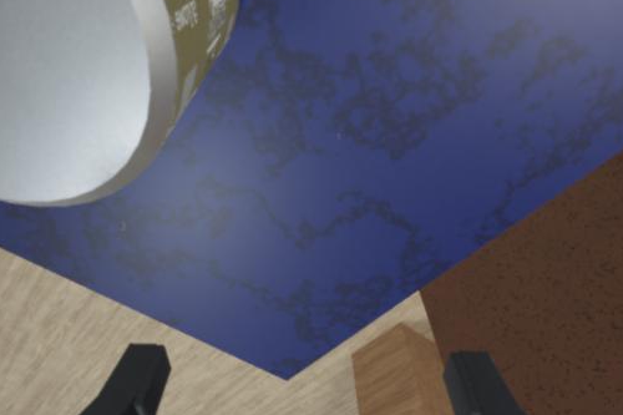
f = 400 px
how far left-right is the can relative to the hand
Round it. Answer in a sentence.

The left/right displacement of the can relative to the tool tip is 5 cm left.

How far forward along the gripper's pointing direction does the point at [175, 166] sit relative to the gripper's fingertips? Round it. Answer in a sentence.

Along the tool axis, the point at [175, 166] sits beyond the tool tip by 12 cm.

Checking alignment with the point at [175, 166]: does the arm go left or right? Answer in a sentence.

The point at [175, 166] is positioned to the gripper's left.

